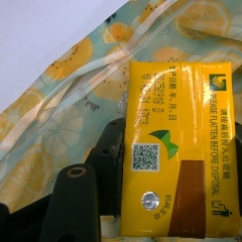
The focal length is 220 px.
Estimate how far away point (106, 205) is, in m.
0.07
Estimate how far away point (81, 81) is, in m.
0.18
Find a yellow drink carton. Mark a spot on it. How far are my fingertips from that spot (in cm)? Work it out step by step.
Where the fingertips would meet: pixel (171, 135), depth ≈ 11.4 cm
Yellow drink carton: pixel (179, 146), depth ≈ 8.3 cm
Forward = object depth − fingertip depth = 8.3 − 11.4 = -3.1 cm
Right of the fingertips ≈ 0.0 cm
Down from the fingertips ≈ 0.2 cm
Total distance = √(forward² + right² + down²) = √((-3.1)² + 0.0² + 0.2²) = 3.1 cm
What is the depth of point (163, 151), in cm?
8.3
